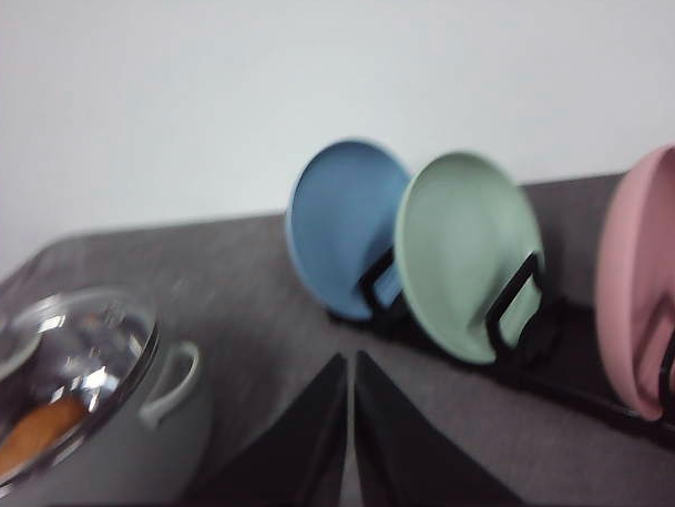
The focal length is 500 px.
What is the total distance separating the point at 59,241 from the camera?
1059mm

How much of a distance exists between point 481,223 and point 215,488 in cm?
47.0

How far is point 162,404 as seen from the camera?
390mm

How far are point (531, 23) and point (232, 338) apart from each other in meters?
0.537

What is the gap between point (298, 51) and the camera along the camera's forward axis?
2.345ft

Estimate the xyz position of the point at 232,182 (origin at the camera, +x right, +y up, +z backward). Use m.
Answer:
(-0.186, 0.126, -0.891)

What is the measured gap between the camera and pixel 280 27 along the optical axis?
70.2cm

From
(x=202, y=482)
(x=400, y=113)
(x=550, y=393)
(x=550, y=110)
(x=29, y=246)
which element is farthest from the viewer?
(x=29, y=246)

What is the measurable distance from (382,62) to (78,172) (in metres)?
0.636

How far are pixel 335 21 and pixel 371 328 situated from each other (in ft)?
1.367

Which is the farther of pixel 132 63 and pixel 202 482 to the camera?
pixel 132 63

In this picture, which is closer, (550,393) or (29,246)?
(550,393)

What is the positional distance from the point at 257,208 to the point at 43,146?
1.406 ft

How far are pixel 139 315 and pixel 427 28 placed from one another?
1.624 ft

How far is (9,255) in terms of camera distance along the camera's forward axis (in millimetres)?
1064

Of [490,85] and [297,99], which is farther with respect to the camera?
[297,99]

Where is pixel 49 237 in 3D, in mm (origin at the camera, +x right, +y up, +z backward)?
(-620, 34, -1099)

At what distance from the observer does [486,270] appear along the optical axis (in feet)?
1.652

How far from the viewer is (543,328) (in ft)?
1.568

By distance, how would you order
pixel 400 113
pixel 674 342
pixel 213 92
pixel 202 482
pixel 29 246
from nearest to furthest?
pixel 674 342
pixel 202 482
pixel 400 113
pixel 213 92
pixel 29 246

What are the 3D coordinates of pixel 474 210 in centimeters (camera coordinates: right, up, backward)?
(13.8, 4.4, -50.2)

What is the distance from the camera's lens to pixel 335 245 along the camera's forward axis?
556mm

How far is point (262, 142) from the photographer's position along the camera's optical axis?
2.702 ft
